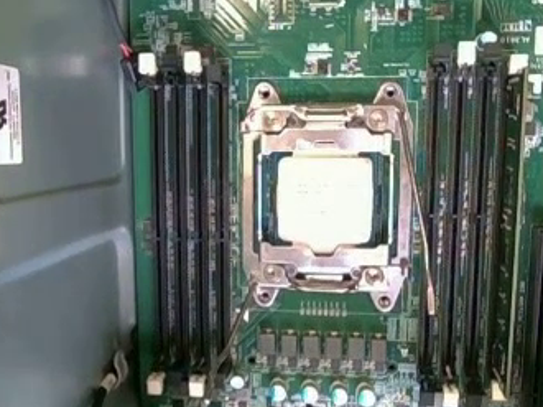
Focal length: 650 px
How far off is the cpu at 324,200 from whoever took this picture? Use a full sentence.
From the viewpoint of this photo, the cpu at 324,200 is 0.291 m away.
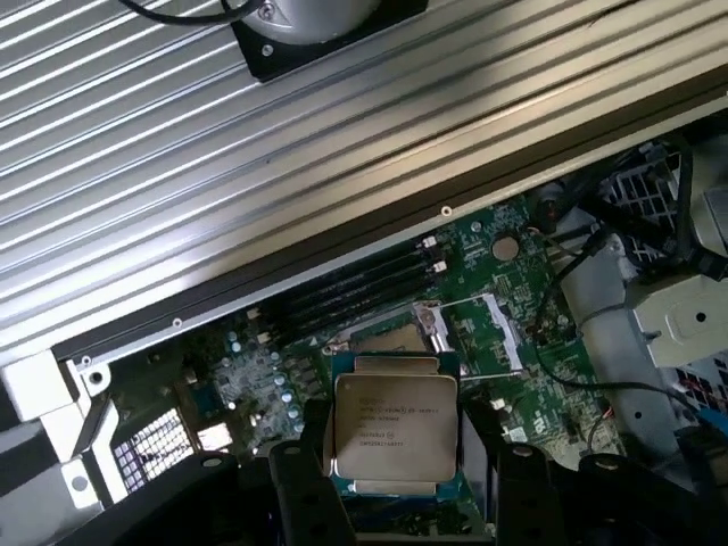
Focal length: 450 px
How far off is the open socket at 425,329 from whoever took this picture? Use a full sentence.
From the viewpoint of this photo, the open socket at 425,329 is 0.353 m away.
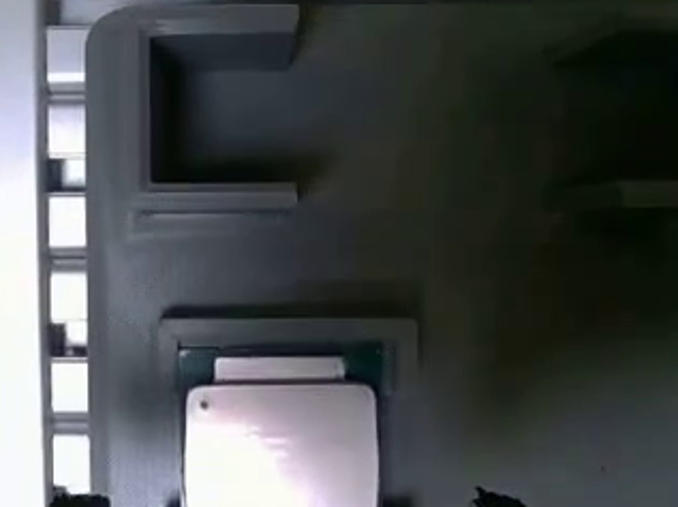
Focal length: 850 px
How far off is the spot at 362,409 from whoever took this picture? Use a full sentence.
From the viewpoint of this photo, the spot at 362,409 is 0.185 m away.
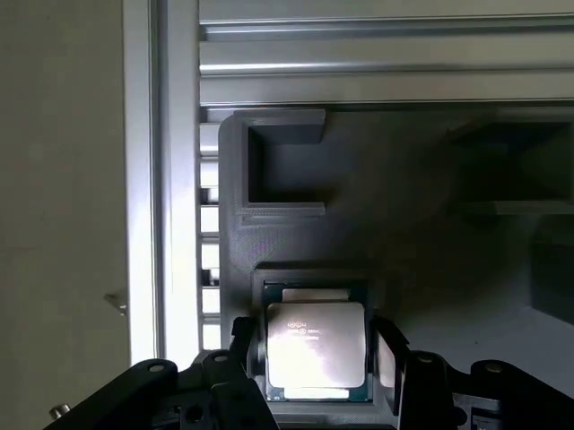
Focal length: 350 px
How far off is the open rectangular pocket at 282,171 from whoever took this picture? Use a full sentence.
From the viewpoint of this photo, the open rectangular pocket at 282,171 is 0.165 m away.
